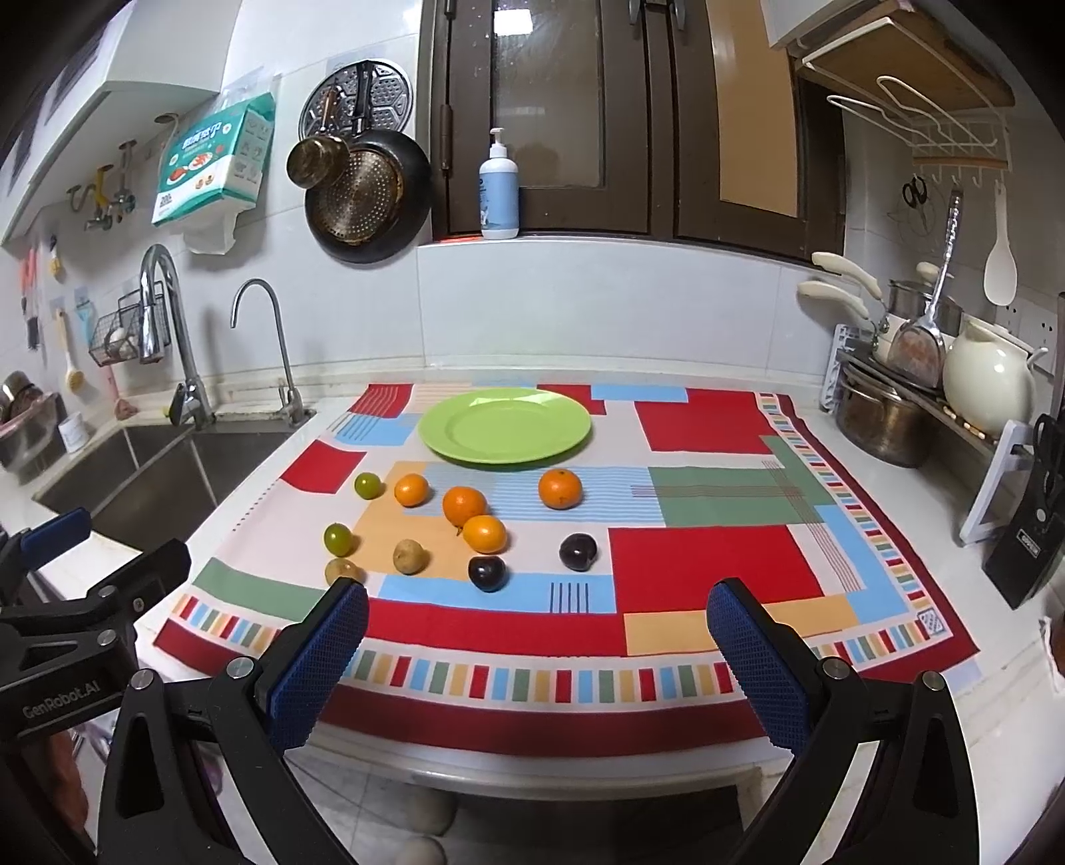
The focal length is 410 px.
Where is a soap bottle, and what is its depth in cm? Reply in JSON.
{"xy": [500, 193], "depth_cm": 52.6}
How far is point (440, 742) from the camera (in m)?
0.193
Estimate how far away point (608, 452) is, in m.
0.496
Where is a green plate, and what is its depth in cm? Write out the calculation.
Pixel: (504, 426)
Edges: (416, 430), (591, 424)
Apparent span = √((591 − 416)² + (430 − 424)²) = 175 px
Real span ≈ 22.4 cm
Depth = focal length × real span / apparent span = 410 × 22.4 / 175 = 52.5 cm
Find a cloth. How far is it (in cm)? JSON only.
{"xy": [706, 573], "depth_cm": 31.5}
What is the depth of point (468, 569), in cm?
30.4
